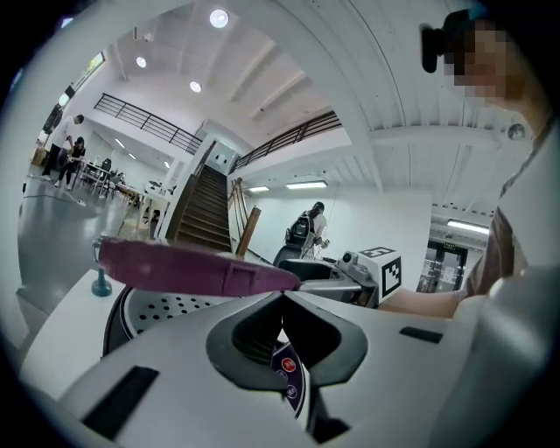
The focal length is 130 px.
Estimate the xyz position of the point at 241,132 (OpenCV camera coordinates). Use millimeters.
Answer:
(-1923, -4776, 5723)

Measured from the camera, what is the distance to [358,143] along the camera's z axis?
57.17 inches

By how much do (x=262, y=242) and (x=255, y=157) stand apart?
3.06 metres

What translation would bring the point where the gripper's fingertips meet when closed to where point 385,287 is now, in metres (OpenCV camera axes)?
(0.146, 0.035, 0.042)

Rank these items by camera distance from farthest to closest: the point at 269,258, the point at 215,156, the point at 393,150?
the point at 215,156 → the point at 269,258 → the point at 393,150

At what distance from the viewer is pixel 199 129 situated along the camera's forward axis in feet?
15.83

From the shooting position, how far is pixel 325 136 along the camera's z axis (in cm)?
194.3

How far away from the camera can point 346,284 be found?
0.16m

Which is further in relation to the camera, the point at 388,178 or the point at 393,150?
the point at 388,178

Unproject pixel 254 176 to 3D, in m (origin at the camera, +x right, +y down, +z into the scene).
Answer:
(-0.789, -1.601, 3.988)

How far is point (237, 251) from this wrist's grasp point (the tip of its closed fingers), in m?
2.75

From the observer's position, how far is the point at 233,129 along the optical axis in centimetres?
547.3

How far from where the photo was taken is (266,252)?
404.4cm

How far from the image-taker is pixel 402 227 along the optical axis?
1.82 meters

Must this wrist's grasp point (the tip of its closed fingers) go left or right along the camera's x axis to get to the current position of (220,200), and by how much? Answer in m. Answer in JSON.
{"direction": "left", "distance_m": 1.891}

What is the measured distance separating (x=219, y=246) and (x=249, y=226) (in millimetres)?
825

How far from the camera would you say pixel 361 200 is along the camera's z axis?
2.50 m

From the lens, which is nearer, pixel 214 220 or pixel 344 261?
pixel 344 261

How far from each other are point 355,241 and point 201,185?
452.2 centimetres

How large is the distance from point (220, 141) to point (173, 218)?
243.79 inches

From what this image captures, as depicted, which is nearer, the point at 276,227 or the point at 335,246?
the point at 335,246

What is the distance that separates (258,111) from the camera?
16.669ft

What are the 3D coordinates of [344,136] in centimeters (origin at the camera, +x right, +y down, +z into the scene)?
(98.2, -136.0, 165.3)

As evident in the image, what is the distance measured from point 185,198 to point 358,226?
3.21 m

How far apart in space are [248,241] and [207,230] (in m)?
1.00

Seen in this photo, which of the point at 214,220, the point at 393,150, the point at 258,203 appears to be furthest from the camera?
the point at 258,203

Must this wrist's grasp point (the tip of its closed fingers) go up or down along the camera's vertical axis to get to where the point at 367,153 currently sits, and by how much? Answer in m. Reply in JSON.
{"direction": "up", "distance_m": 1.099}
